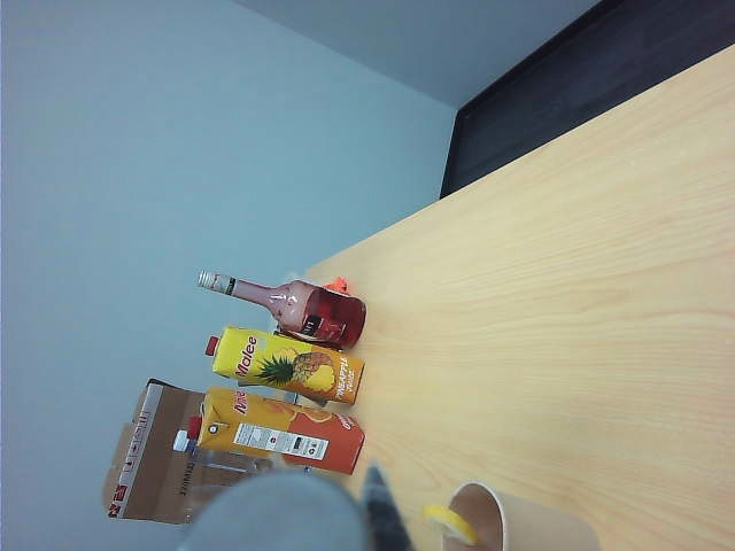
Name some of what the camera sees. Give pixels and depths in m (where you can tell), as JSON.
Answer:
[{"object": "scoop", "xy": [276, 511]}, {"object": "bottle", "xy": [299, 308], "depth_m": 0.880}]

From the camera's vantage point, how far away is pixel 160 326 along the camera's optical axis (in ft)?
5.124

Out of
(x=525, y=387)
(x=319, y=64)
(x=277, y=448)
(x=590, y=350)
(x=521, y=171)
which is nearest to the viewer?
(x=590, y=350)

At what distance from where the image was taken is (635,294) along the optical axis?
0.409 meters

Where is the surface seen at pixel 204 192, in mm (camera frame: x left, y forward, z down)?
(545, 1686, -263)

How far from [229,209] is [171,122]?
12.63 inches

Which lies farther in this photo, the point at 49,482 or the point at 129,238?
the point at 129,238

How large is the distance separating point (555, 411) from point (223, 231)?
1427mm

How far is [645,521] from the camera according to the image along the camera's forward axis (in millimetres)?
347

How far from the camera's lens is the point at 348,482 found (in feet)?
2.572

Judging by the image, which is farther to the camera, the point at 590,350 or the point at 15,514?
the point at 15,514

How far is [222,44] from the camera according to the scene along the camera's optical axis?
179.3cm

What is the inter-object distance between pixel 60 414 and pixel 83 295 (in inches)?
12.82

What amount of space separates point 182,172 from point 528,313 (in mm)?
1416

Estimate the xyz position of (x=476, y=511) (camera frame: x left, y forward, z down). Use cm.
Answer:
(-7.4, 38.3, 17.4)

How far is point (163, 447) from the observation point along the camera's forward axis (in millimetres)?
1029

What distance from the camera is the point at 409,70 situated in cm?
212.7

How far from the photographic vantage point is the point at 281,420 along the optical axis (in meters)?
0.734
